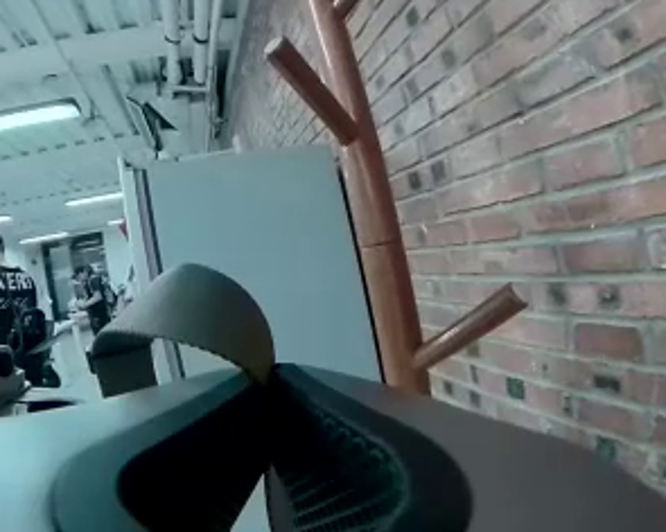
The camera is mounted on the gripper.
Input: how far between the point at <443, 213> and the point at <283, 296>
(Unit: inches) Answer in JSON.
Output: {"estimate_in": 16.2}
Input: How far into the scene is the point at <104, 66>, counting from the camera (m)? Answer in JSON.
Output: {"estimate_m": 1.973}
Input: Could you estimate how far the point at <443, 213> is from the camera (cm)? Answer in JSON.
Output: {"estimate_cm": 65.5}
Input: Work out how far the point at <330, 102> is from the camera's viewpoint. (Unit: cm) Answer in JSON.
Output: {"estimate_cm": 20.3}
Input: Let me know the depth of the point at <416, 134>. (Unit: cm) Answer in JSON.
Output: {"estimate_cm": 65.4}
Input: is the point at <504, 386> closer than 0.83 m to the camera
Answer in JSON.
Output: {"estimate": true}
